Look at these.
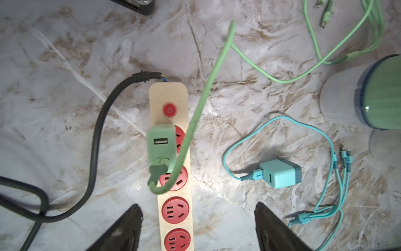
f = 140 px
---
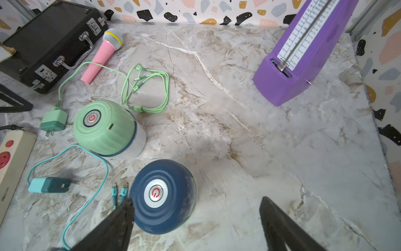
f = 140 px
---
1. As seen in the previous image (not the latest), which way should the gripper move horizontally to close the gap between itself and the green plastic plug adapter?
Right.
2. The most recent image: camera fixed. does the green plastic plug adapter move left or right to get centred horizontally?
Right.
